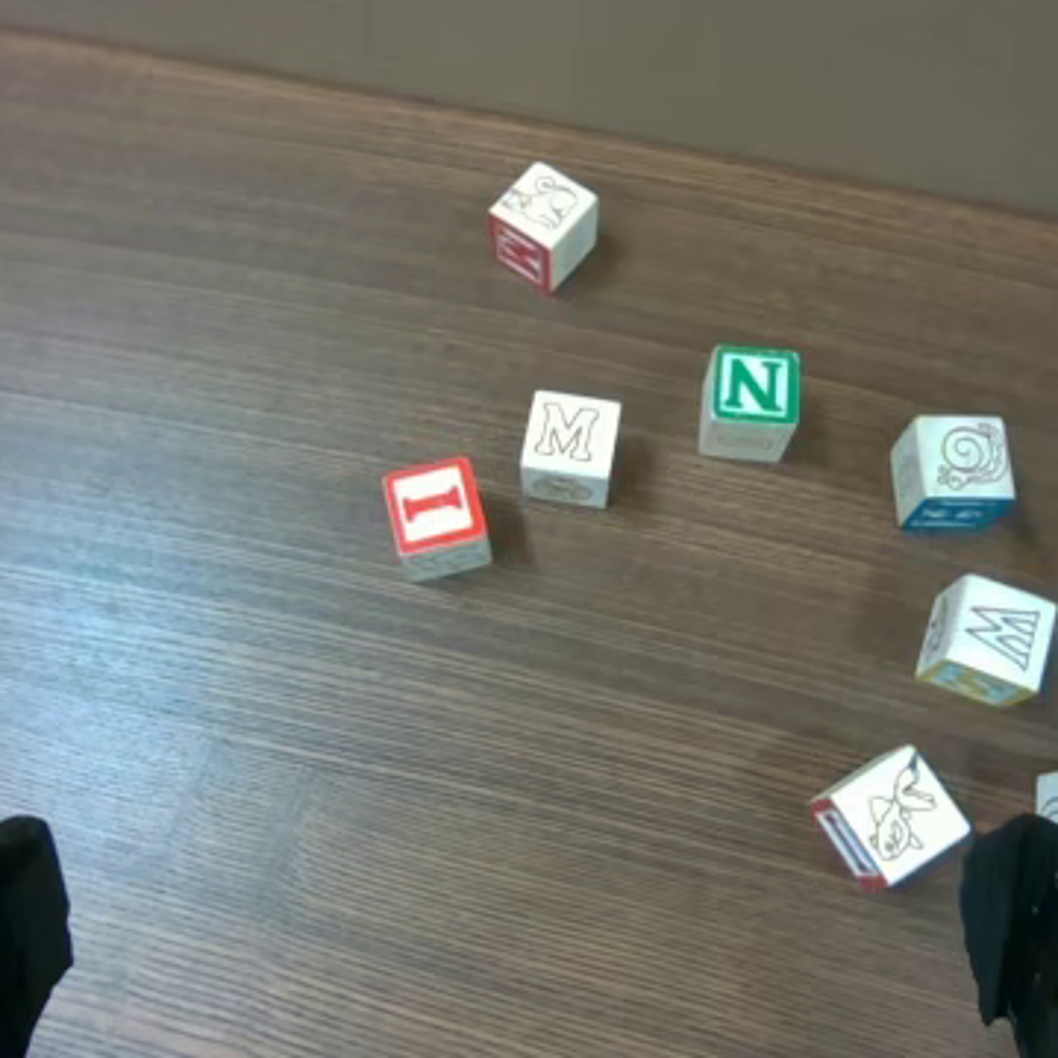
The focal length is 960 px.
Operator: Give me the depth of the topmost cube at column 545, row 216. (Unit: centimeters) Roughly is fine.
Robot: 36 cm
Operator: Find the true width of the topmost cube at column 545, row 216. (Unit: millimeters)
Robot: 42 mm
